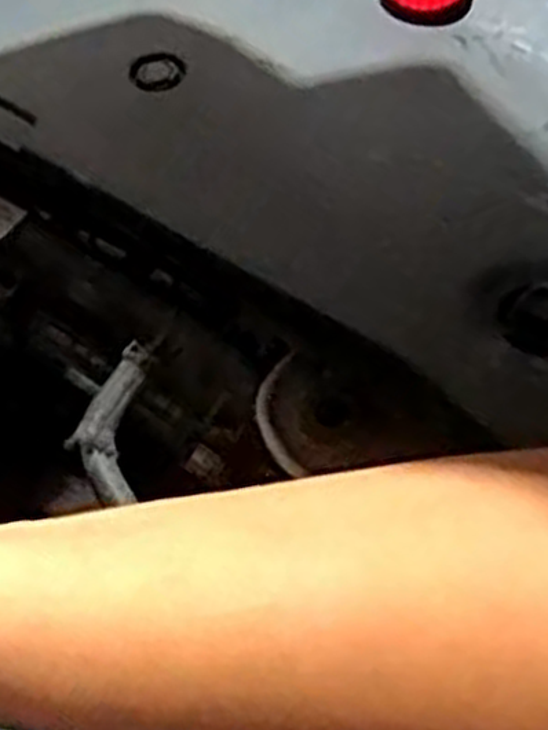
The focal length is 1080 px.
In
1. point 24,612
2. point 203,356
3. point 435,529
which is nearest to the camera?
point 24,612

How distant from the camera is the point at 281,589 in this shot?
0.235 meters

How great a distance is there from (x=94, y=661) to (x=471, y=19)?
0.400 m

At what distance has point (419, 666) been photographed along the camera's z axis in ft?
0.760

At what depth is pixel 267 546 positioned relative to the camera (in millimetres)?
245

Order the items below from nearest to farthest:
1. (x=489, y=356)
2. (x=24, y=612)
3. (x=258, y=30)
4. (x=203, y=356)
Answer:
(x=24, y=612), (x=489, y=356), (x=203, y=356), (x=258, y=30)

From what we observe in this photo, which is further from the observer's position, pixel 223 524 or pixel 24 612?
pixel 223 524

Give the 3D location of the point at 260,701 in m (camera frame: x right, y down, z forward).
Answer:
(-0.003, 0.070, 0.227)

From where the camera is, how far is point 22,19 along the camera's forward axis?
532mm

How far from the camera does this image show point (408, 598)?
0.234 meters

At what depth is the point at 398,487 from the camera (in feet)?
0.858

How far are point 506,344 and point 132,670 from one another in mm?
230

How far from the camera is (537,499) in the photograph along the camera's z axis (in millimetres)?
252

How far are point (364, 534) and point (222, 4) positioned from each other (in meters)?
0.369

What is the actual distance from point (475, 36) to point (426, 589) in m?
0.358

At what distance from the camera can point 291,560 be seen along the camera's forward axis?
0.241 metres

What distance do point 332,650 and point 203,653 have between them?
0.027m

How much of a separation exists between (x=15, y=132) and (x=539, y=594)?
1.112 feet

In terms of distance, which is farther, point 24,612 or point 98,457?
point 98,457

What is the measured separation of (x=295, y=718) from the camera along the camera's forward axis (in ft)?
0.754

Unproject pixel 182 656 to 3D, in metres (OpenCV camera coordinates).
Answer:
(-0.019, 0.061, 0.227)

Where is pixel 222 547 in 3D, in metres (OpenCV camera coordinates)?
(-0.012, 0.041, 0.244)

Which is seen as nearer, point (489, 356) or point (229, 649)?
point (229, 649)
